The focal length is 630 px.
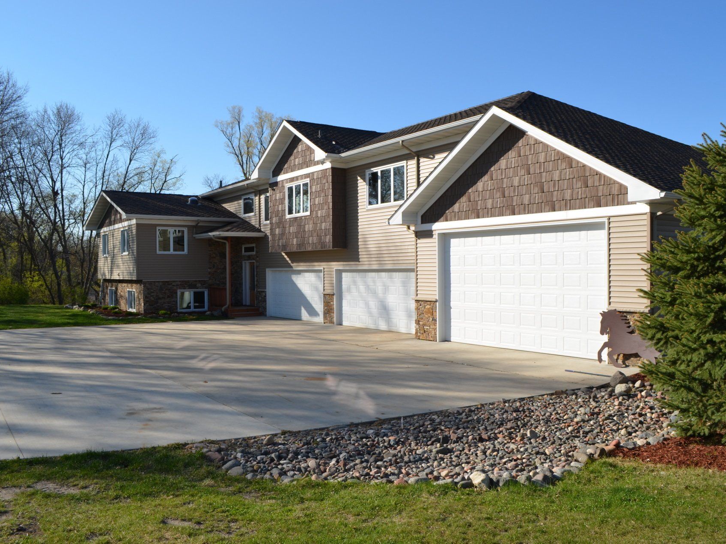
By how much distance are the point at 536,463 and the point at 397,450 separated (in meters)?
1.42

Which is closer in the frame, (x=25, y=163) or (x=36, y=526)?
(x=36, y=526)

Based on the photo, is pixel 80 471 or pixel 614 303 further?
pixel 614 303

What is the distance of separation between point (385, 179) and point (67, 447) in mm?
13689

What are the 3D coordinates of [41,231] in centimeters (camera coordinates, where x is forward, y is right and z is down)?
(4286, -2191, -276)

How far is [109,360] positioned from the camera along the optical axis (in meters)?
13.0

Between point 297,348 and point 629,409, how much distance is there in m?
8.44

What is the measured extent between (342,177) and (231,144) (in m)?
26.4

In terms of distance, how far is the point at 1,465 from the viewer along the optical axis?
587 centimetres

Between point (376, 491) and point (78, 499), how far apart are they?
2.38 meters

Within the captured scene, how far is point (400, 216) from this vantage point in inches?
617

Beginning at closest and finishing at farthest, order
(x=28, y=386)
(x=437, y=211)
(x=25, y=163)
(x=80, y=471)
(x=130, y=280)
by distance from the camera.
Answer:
(x=80, y=471)
(x=28, y=386)
(x=437, y=211)
(x=130, y=280)
(x=25, y=163)

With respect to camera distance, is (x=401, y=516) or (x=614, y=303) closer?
(x=401, y=516)

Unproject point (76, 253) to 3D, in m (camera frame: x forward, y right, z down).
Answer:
(44.01, -20.04, -1.31)

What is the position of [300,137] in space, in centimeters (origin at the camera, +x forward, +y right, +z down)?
(2156, -215, -464)

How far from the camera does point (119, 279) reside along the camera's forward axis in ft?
92.1

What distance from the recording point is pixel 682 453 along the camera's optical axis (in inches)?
232

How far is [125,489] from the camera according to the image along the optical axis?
525 centimetres

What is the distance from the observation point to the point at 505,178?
13521 millimetres

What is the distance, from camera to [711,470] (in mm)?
5408

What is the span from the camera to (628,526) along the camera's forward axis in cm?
426

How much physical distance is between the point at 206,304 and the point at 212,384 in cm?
1725

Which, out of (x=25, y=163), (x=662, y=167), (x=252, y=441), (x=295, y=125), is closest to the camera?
(x=252, y=441)
